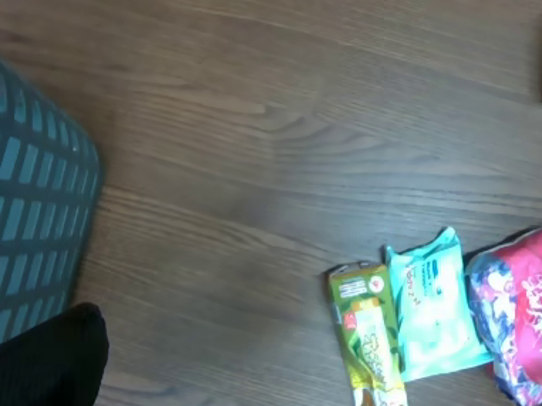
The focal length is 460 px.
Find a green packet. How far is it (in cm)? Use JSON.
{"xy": [359, 279], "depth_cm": 42.2}
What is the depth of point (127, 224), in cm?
45.2
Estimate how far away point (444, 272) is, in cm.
44.0
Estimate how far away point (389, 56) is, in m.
0.499
